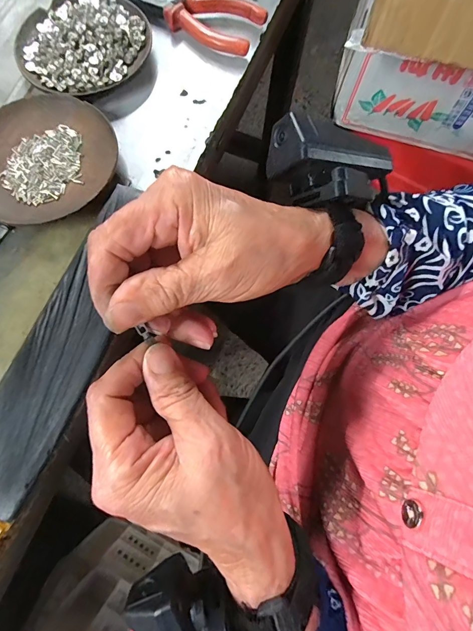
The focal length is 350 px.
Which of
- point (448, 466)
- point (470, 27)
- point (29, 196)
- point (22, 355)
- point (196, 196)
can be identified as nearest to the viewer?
point (196, 196)

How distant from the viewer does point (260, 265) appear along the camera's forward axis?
16.2 centimetres

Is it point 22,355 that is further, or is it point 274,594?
point 22,355

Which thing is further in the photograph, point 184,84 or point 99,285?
point 184,84

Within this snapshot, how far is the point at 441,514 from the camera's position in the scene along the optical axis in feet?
0.551

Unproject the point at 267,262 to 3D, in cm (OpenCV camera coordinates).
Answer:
(1.4, -2.5, 16.3)

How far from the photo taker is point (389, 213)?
21.1 cm

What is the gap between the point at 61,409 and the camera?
0.213 metres

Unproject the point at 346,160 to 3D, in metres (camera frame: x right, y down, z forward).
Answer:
(0.058, -0.083, 0.187)

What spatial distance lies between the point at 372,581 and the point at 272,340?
0.301 m

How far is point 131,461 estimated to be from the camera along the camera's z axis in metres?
0.151

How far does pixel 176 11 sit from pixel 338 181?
0.253 meters

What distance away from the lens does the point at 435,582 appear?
0.515ft

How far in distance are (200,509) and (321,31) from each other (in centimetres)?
152.2

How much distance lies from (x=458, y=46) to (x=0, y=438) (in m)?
0.442

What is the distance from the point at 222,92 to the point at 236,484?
299 mm

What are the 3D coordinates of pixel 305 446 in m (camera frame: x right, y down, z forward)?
(0.053, 0.102, 0.279)

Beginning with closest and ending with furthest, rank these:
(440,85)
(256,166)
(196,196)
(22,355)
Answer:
(196,196), (22,355), (440,85), (256,166)

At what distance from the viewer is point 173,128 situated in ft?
0.932

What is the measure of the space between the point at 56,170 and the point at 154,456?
0.223 metres

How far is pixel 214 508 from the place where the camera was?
0.150m

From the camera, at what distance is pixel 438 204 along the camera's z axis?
236 mm

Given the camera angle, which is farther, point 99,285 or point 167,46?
point 167,46
